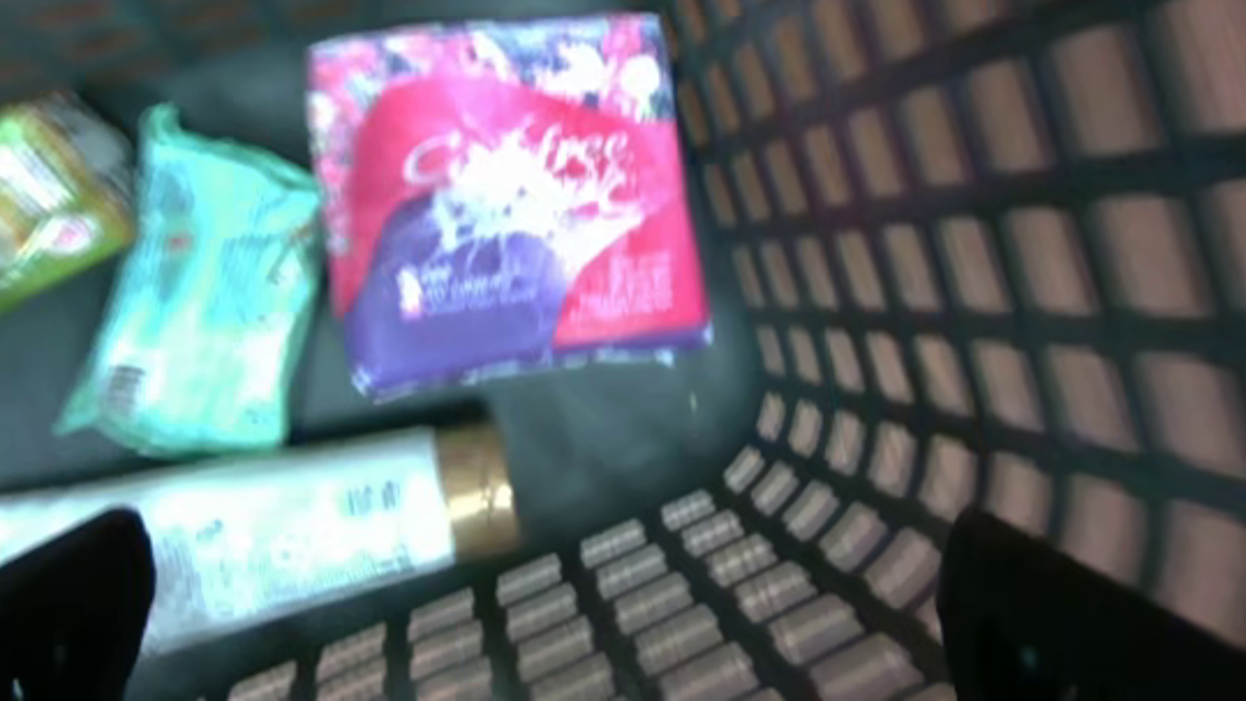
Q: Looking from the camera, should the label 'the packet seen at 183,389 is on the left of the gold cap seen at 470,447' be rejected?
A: no
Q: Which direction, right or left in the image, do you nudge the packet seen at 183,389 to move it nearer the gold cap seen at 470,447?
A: right
